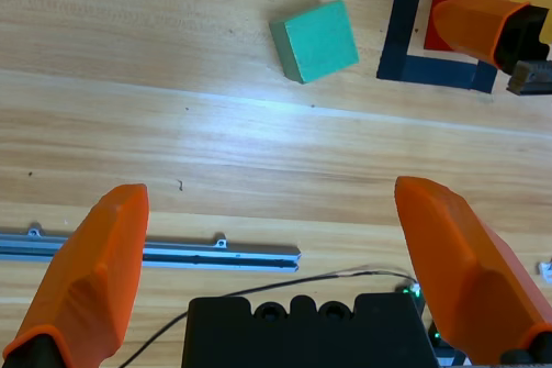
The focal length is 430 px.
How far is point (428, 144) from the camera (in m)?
0.348
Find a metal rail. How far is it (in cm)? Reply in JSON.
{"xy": [34, 246], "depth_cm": 30.1}
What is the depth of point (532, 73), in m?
0.199
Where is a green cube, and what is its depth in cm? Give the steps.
Location: (315, 43)
Endpoints: (278, 56), (351, 31)
Span in the image = √((351 - 278)² + (56 - 31)²) = 77 px
Physical span ≈ 5.1 cm
Distance from the camera = focal length · physical span / span in the image = 430 · 5.1 / 77 = 28.5 cm
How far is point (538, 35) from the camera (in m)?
0.224
